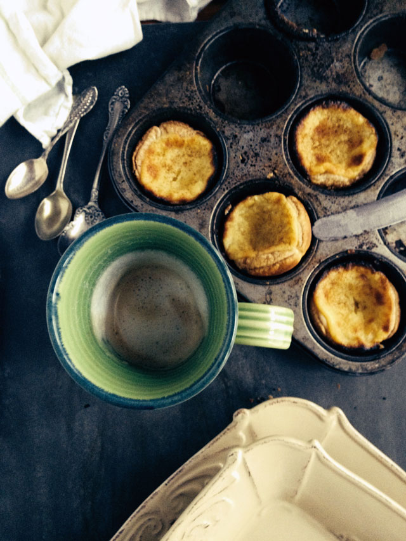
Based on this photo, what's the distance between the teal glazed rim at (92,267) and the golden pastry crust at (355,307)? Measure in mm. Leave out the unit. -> 180
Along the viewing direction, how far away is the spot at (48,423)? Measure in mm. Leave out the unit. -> 405
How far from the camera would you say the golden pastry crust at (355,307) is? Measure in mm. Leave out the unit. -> 406
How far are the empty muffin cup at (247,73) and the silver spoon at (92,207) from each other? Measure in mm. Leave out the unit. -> 145
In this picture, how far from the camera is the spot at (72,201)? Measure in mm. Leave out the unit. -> 411
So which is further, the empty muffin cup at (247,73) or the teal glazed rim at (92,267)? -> empty muffin cup
